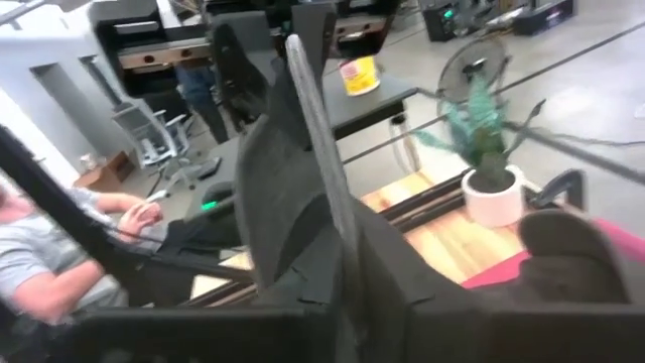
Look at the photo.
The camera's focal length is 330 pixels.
distance camera the surface at 624,225
Measure in millimetres. No need to be exact.
approx. 1378 mm
Check which of the surface at 59,118 and the surface at 372,30 is farther from the camera.
the surface at 59,118
Is the distance from the camera to the surface at 419,291 smaller than the distance from the camera to the surface at 470,197?
yes
the depth at the surface at 242,102? Measure in millimetres. No need to be exact.
approx. 205 mm
The surface at 624,225 is how far from the surface at 59,118? Measure in millimetres. No need to be exact.
approx. 5631 mm
Estimate, in the real 3D scene, the distance from the surface at 372,30 to the surface at 419,291. Measure in millimetres. No need to be exact.
approx. 215 mm
So how far away from us is the surface at 43,328 in this picture? Measure in millimetres. No need to be exact.
approx. 616 mm
